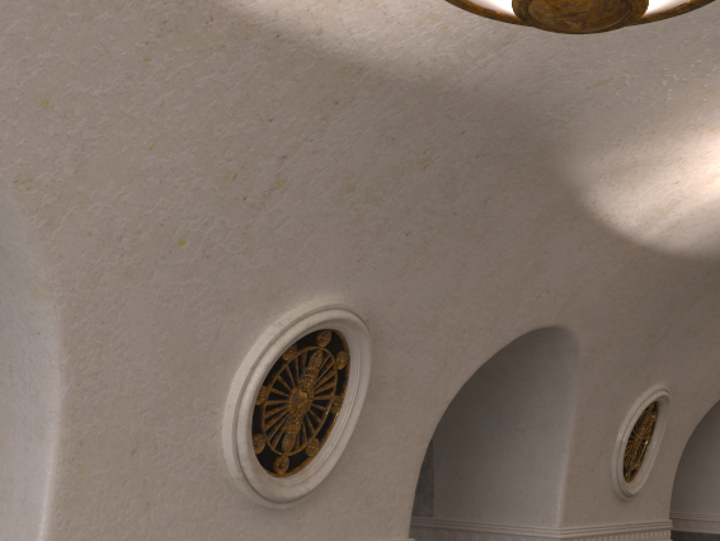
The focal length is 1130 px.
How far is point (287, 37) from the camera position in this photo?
4.72m

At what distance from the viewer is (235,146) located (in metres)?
5.07

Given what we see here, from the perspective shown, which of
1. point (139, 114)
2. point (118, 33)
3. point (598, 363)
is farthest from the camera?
point (598, 363)

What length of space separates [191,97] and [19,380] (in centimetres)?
150

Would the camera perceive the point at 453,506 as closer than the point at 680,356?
Yes

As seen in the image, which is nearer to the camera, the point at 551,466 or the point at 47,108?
the point at 47,108

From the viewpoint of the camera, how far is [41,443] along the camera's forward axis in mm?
5052

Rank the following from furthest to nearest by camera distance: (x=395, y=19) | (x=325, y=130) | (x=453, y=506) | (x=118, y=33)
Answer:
(x=453, y=506)
(x=325, y=130)
(x=395, y=19)
(x=118, y=33)

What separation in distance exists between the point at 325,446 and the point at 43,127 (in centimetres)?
302

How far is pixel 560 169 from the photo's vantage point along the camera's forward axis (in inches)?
271

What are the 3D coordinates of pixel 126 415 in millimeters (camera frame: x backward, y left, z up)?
(-5350, 1098, -685)

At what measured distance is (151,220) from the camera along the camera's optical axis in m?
5.01

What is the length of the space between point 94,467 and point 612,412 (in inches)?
255

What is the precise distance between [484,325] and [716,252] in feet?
9.16

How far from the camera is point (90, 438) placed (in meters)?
5.19

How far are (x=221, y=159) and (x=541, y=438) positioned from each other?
5.86 meters

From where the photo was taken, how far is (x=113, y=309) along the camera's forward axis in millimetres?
5083

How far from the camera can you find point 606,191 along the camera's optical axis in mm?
7451

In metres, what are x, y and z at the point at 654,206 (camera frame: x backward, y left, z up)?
(-8.02, -2.12, 0.46)

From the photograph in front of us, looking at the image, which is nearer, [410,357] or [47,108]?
[47,108]

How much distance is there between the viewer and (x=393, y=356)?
710 cm

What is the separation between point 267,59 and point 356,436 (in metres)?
2.99

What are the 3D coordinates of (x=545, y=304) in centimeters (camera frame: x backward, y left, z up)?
(-834, -138, -25)
